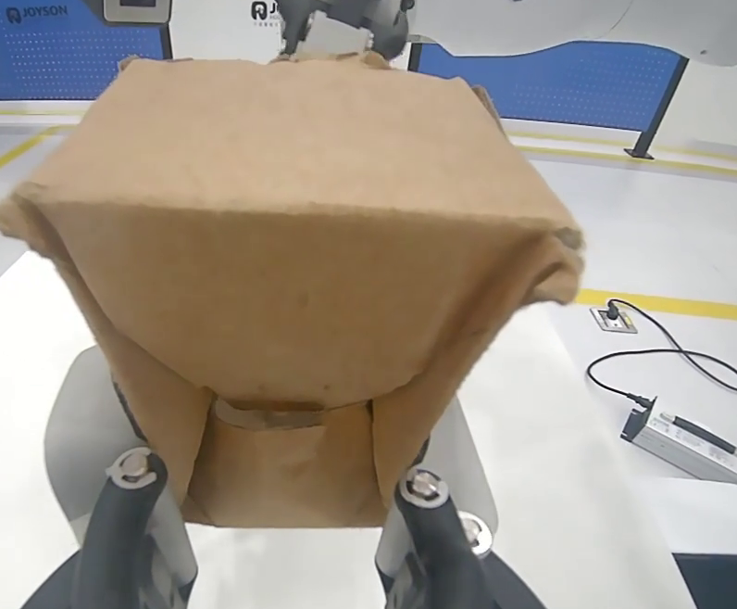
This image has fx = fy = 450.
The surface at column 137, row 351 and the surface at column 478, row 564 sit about 7.2 centimeters from each other.
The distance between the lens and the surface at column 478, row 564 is 7.7 centimeters.
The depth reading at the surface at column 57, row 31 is 251.4 centimeters.
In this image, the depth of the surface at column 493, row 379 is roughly 42.0 centimeters.
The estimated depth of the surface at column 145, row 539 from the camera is 6.8 centimeters.
